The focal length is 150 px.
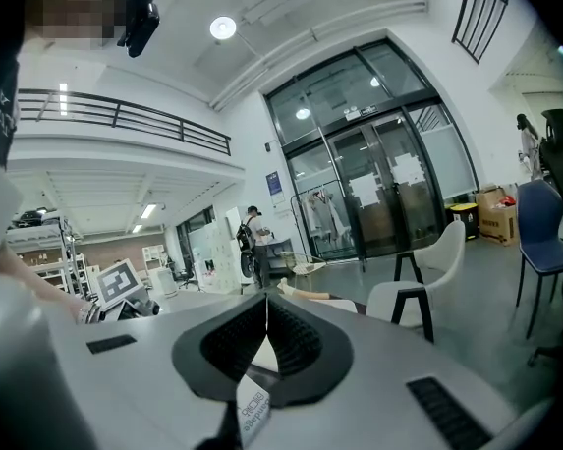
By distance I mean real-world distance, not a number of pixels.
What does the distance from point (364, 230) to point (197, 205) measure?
4.396 metres

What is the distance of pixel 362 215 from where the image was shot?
2474 millimetres

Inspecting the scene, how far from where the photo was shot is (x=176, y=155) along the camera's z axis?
6.277ft

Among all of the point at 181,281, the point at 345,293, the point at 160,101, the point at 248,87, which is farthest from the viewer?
the point at 181,281

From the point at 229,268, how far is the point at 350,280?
8.390ft

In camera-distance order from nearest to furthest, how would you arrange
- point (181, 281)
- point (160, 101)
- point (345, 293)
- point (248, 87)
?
point (345, 293) < point (160, 101) < point (248, 87) < point (181, 281)

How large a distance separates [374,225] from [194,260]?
4.878 metres

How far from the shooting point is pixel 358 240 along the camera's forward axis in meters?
2.529

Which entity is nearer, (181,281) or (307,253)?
(307,253)

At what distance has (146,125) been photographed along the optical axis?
64.45 inches

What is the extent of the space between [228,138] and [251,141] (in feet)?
2.422

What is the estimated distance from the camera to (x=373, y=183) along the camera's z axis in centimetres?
231.3

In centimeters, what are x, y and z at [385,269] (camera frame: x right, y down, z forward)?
(149.0, 63.7, 187.8)

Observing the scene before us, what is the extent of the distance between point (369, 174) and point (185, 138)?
11.405ft

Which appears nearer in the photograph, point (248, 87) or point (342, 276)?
point (342, 276)

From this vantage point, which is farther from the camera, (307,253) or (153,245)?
(153,245)

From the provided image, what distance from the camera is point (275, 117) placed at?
3035mm

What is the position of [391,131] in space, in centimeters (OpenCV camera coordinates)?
(192.4, -159.0, 201.3)

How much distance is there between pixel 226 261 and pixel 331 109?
13.107ft

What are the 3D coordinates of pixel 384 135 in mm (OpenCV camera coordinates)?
(1810, -1531, 2086)

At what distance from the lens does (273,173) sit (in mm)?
2893

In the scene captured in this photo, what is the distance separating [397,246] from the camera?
7.297ft

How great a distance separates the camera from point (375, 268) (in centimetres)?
201.1
